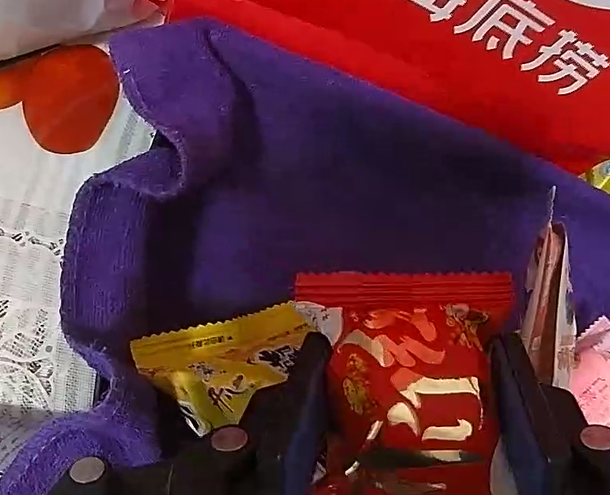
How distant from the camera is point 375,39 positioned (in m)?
0.17

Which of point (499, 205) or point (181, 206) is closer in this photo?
point (181, 206)

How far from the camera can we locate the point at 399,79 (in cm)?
18.4

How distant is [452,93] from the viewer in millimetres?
187

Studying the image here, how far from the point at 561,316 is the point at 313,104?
12.3 centimetres

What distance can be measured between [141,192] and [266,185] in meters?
0.07

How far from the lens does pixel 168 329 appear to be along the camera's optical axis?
14.6 cm

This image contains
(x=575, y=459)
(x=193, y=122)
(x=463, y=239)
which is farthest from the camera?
(x=463, y=239)

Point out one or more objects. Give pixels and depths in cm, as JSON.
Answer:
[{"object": "red snack packet", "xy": [414, 402], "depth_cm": 9.4}, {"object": "small yellow packet", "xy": [216, 360], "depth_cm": 13.4}, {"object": "purple cloth", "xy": [293, 180], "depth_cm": 19.6}]

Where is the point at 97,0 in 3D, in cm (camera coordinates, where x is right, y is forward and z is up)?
(-8.6, 16.1, 9.2)

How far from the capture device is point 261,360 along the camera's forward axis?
137 millimetres

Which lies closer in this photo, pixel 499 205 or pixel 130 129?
pixel 130 129

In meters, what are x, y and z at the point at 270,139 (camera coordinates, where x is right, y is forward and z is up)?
(-0.015, 0.193, 0.043)

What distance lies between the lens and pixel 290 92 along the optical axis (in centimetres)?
18.3

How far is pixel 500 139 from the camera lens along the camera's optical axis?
206 mm

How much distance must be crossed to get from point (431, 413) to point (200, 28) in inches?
5.58

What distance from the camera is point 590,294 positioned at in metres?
0.24
